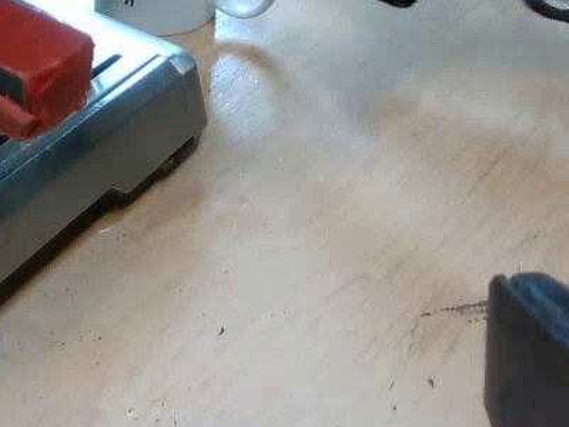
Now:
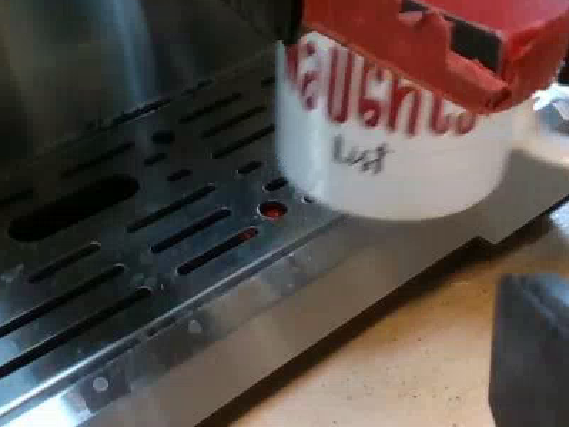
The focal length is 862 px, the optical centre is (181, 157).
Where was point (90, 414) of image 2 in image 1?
out of view
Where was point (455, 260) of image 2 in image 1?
[98, 209]
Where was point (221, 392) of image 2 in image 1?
out of view
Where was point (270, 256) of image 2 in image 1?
out of view
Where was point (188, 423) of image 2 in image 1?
out of view
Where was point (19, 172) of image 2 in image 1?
out of view
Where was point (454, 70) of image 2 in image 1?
out of view
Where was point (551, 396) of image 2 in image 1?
on the gripper
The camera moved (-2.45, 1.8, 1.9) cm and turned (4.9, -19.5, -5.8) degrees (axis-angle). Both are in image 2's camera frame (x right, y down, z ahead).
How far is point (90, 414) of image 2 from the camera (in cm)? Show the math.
In image 1: out of view, so can't triangulate
Depth by eye ≈ 25.6 cm
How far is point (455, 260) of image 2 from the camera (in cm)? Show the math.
In image 1: (98, 209)
Lens distortion: small
With the camera's turn undone = (98, 209) rotated by (-4.9, 19.5, 5.8) degrees = (387, 293)
Parallax in x = 387 - 455 = -68 px
Pixels from centre = 387 - 181 = 206 px
Depth = (focal length · move right - pixels from centre · move ahead) / parallax = (862 · (-2.45) - 206 · 1.9) / (-68) = (-2111.9 - 391.4) / (-68) = -2503.3 / (-68) = 36.8 cm
